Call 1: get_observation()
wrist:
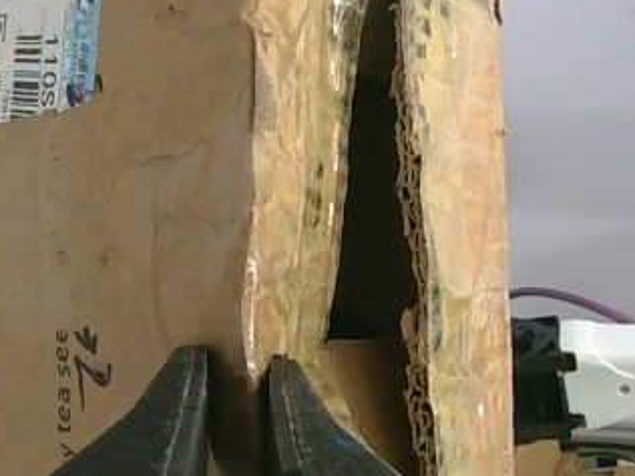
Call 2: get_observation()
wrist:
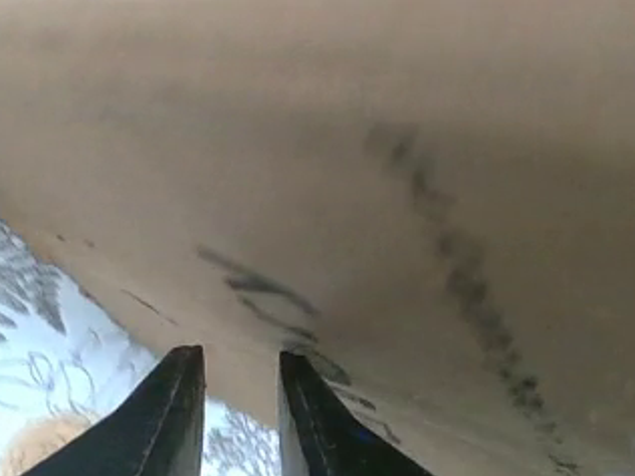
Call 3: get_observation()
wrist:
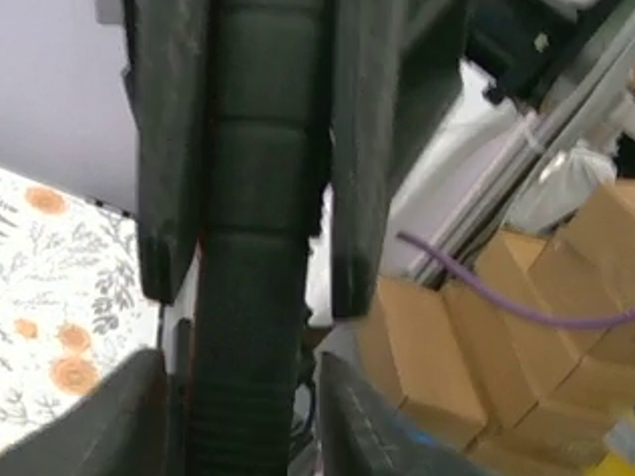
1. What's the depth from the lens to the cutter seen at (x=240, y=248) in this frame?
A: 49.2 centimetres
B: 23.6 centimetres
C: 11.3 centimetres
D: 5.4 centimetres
C
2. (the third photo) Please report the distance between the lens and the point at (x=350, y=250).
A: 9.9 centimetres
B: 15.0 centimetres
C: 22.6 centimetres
A
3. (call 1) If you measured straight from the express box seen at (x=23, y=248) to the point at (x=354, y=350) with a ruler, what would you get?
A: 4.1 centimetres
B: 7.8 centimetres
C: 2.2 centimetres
B
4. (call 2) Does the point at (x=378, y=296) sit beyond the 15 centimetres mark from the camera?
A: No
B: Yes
A
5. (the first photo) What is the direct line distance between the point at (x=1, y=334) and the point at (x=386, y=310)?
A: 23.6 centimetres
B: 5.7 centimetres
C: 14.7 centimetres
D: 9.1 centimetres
D
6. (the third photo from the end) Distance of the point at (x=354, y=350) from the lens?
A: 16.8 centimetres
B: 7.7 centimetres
A
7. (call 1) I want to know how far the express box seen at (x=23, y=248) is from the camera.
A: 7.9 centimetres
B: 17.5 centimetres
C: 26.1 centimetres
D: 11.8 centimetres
B
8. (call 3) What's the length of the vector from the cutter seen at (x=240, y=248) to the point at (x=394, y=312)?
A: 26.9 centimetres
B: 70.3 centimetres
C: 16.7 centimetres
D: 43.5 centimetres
B
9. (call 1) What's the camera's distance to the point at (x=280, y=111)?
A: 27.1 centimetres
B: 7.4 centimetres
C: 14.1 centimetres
C
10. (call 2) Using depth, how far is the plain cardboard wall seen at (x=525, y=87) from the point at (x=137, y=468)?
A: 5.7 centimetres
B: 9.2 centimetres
A
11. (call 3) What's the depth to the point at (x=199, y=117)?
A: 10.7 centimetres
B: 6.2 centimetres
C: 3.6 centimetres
A
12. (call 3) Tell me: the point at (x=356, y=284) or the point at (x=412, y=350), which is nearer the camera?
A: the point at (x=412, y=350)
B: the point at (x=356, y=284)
B
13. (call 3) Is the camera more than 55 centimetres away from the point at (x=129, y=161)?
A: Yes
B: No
A
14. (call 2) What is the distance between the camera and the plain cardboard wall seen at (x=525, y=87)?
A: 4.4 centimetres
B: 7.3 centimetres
B
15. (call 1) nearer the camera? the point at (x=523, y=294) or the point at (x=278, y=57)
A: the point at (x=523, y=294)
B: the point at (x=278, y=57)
B
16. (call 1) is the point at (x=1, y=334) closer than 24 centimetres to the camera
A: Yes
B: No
A
